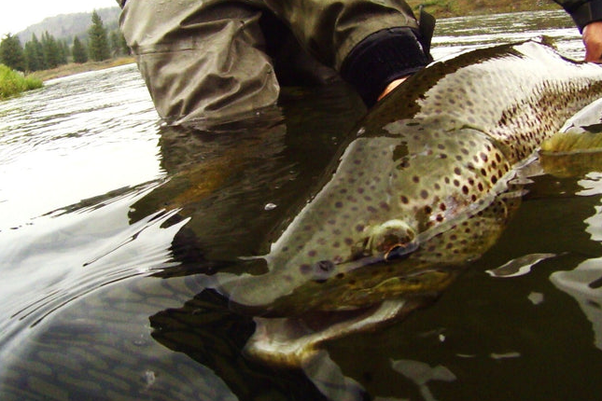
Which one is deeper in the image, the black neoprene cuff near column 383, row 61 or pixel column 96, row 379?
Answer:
That's the black neoprene cuff near column 383, row 61.
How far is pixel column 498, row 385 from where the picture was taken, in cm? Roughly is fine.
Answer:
38 cm or so.
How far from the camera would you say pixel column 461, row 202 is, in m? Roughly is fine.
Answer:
Approximately 0.56 m.
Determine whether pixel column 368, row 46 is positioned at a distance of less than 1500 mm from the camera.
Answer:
Yep.
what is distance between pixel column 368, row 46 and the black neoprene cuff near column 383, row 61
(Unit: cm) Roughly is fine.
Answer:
Somewhere around 3 cm.
